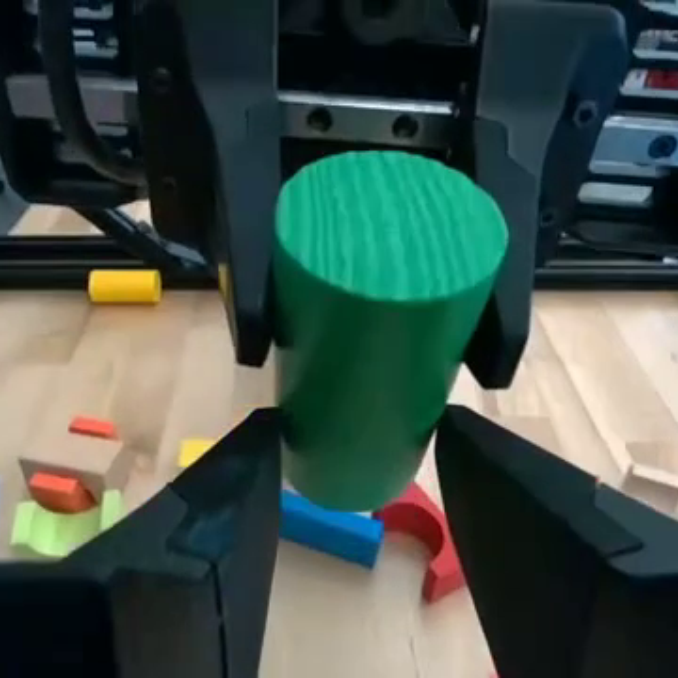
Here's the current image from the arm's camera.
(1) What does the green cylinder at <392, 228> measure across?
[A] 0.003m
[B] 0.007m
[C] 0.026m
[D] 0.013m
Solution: C
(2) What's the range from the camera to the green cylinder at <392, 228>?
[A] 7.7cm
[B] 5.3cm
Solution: A
